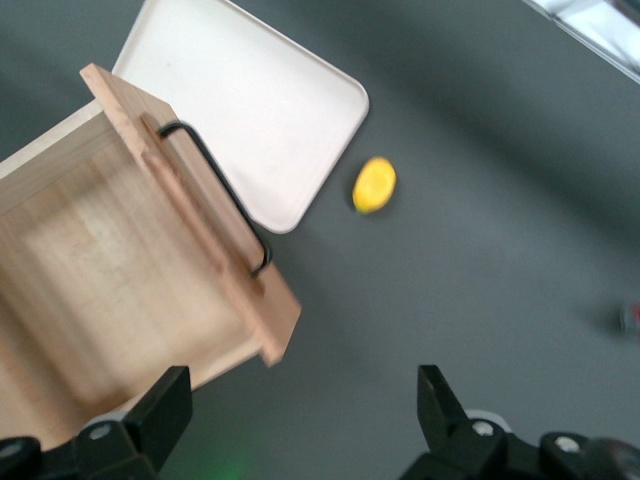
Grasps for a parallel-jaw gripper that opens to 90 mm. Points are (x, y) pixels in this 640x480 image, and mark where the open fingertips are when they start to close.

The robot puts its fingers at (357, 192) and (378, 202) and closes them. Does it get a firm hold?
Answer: No

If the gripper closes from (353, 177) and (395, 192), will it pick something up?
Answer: Yes

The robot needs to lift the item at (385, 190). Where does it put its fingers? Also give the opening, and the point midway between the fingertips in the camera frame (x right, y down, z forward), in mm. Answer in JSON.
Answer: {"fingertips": [[352, 176], [394, 196]], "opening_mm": 73, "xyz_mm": [79, -86, 614]}

